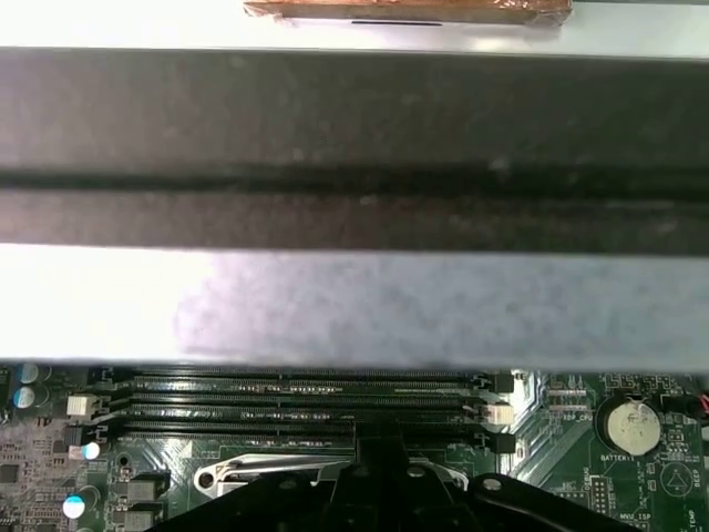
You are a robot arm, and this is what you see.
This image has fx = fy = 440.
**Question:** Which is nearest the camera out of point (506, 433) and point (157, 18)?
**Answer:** point (506, 433)

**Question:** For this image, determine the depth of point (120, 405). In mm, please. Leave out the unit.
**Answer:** 163

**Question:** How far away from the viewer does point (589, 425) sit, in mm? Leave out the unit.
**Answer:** 169

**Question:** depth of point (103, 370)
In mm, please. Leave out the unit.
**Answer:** 159

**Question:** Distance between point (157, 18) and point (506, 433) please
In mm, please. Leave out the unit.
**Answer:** 243

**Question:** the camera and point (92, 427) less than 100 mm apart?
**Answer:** no

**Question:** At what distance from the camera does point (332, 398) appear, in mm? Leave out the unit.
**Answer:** 167

